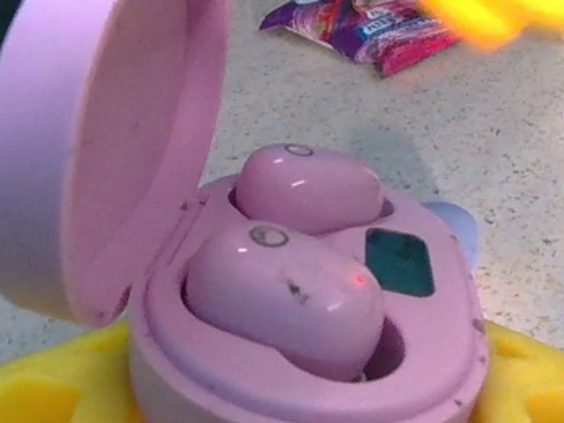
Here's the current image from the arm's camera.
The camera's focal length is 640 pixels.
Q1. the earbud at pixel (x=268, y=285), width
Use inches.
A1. 0.5 in

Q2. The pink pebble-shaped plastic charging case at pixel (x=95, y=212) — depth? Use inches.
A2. About 2.7 in from the camera.

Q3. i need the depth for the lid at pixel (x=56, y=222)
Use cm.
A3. 5.0 cm from the camera.

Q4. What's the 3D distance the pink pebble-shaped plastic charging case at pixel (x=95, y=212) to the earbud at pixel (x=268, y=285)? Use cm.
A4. My estimate is 2.2 cm.

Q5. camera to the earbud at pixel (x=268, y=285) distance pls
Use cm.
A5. It's roughly 6.1 cm from the lens.

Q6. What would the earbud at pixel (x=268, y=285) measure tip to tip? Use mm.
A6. Maybe 20 mm.

